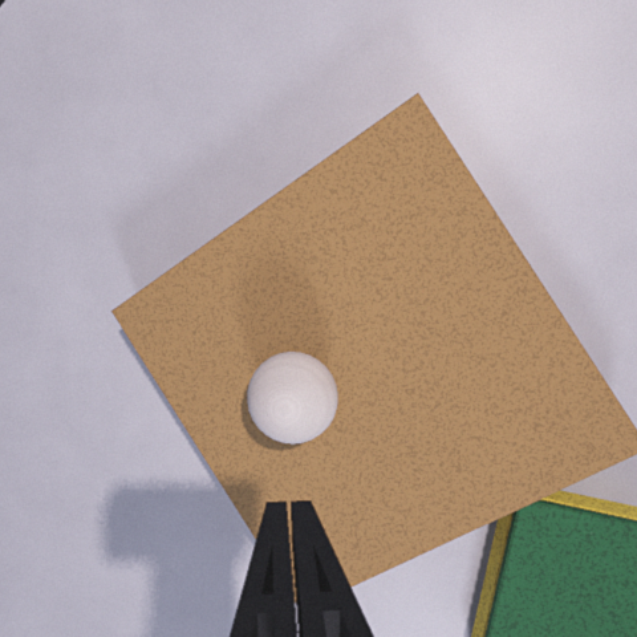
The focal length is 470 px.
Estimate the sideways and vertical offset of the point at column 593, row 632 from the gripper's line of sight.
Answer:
Right 16.4 cm / down 16.0 cm
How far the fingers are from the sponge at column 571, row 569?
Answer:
About 22.6 cm
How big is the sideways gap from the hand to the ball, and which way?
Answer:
Right 0.8 cm
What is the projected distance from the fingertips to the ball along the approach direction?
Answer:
About 10.4 cm
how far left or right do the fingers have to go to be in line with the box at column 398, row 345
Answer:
Right 6.2 cm
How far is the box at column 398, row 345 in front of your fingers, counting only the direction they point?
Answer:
About 13.8 cm
